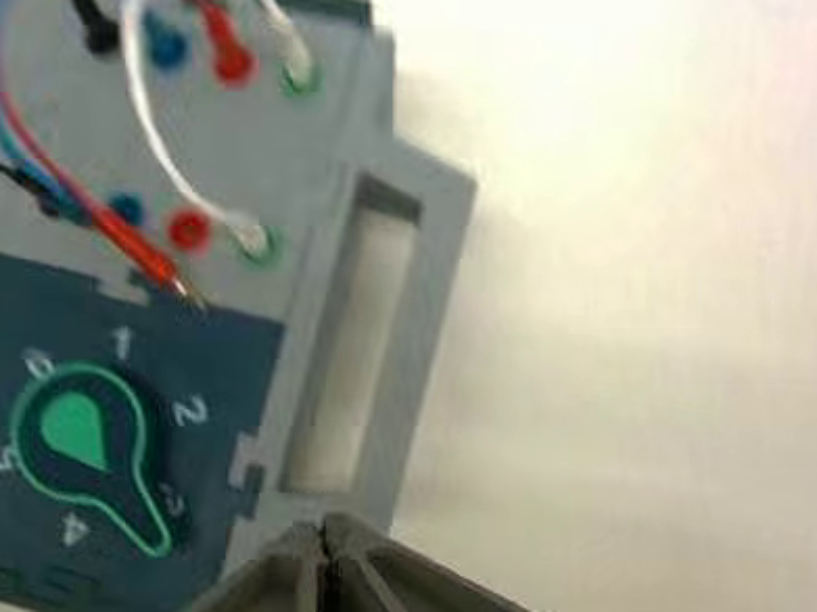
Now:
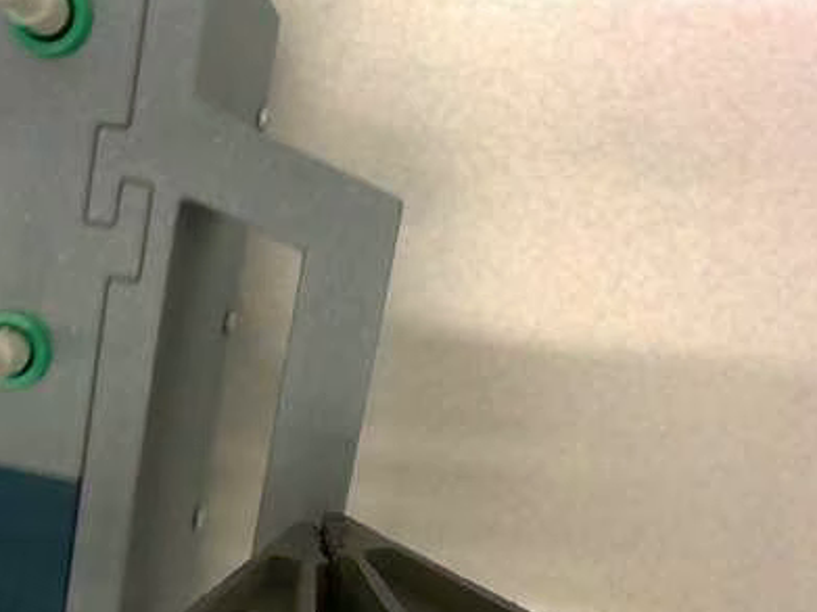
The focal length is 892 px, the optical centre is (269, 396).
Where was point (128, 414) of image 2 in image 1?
[319, 285]
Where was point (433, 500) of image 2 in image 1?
[473, 435]
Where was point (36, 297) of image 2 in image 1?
[274, 220]
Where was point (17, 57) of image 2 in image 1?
[281, 96]
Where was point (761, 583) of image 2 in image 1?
[695, 504]
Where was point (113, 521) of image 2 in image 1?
[303, 347]
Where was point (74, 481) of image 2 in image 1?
[282, 324]
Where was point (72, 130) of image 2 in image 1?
[305, 134]
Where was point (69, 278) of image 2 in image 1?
[294, 210]
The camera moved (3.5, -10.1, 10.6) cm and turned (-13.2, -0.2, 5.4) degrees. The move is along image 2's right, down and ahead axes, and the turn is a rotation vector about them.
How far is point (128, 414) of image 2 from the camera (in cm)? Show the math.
Match in image 1: (319, 285)
Lens distortion: small
Corrected for the turn = (319, 285) rotated by (13.2, 0.2, -5.4) degrees = (304, 62)
Disparity in y = 62 - 414 = -352 px
Pixels from centre = 62 - 396 = -334 px
Depth = (focal length * move down - pixels from centre * move ahead) / disparity = (892 * (-10.1) - (-334) * 10.6) / (-352) = (-9009.2 - (-3540.4)) / (-352) = -5468.8 / (-352) = 15.5 cm
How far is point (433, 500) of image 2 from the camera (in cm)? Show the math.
Match in image 1: (473, 435)
Lens distortion: small
Corrected for the turn = (473, 435) rotated by (13.2, 0.2, -5.4) degrees = (473, 208)
Disparity in y = 208 - 500 = -292 px
Pixels from centre = 208 - 396 = -188 px
Depth = (focal length * move down - pixels from centre * move ahead) / disparity = (892 * (-10.1) - (-188) * 10.6) / (-292) = (-9009.2 - (-1992.8)) / (-292) = -7016.4 / (-292) = 24.0 cm
